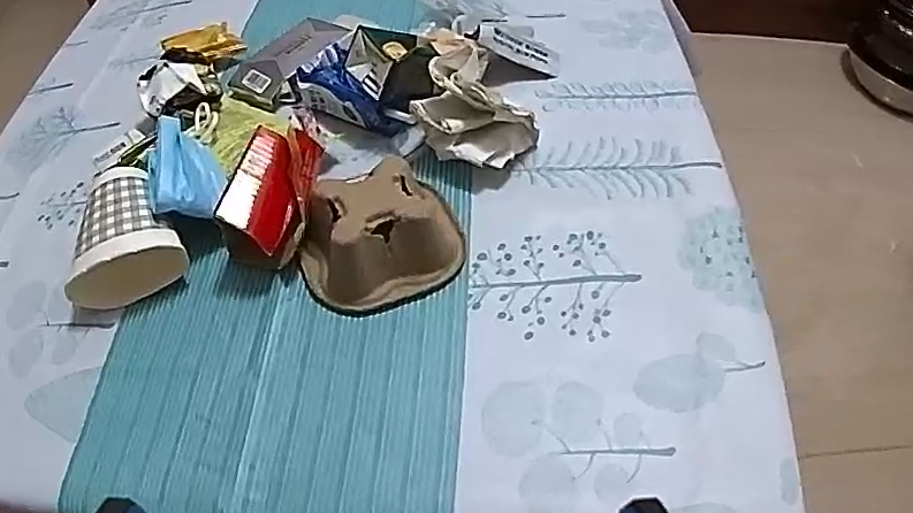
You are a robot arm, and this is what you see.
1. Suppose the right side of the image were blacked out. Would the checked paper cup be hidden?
no
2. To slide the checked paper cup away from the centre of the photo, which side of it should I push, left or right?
right
